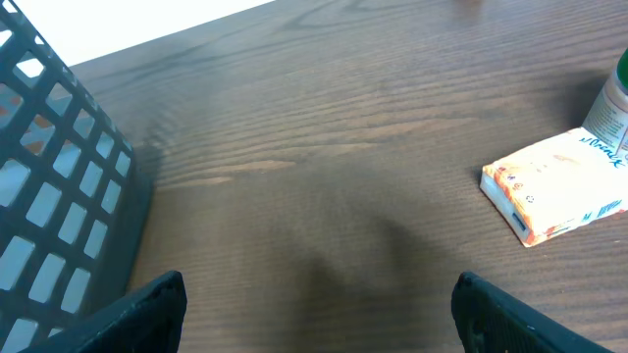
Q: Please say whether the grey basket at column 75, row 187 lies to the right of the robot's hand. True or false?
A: False.
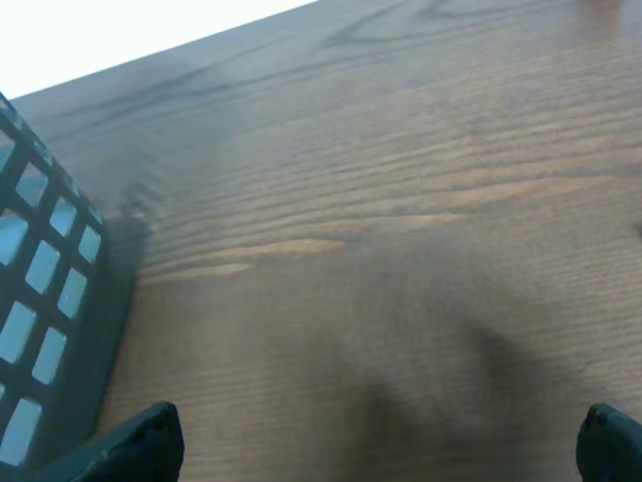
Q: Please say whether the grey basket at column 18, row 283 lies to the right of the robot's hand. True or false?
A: False.
